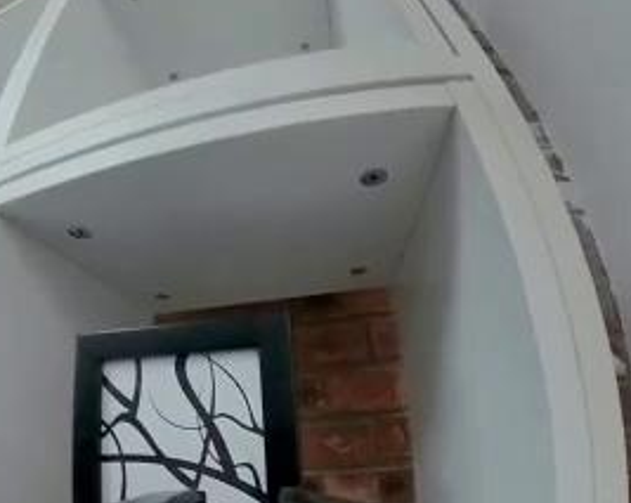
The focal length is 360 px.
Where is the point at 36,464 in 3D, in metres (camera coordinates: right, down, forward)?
(-0.161, 0.123, 0.145)

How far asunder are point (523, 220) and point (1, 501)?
0.943 ft

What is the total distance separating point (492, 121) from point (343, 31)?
0.274m

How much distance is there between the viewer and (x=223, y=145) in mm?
160

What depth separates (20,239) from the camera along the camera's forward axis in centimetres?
17.2

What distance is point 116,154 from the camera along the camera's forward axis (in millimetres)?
158

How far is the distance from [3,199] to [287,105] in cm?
16.4

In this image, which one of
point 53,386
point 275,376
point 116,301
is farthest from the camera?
point 116,301

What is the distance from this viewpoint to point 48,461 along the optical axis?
0.154 metres

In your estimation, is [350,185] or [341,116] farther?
[350,185]

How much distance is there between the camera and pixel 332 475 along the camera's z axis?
34.1cm

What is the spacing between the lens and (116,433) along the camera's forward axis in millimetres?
132

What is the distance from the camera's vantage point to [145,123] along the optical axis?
0.162 m

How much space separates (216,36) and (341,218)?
32.7 cm

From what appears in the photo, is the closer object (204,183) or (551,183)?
(551,183)

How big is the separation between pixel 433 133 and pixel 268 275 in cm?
15.7

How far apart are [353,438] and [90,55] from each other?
48.1 centimetres

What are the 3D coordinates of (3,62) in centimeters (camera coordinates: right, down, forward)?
(-38.3, -27.0, 33.7)

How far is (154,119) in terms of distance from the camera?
163 mm

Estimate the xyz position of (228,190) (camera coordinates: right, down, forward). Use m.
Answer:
(-0.045, -0.033, 0.186)

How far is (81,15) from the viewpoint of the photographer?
0.935ft

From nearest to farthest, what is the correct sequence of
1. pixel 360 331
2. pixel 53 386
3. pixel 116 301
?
pixel 53 386 < pixel 116 301 < pixel 360 331

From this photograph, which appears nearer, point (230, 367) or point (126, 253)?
point (230, 367)
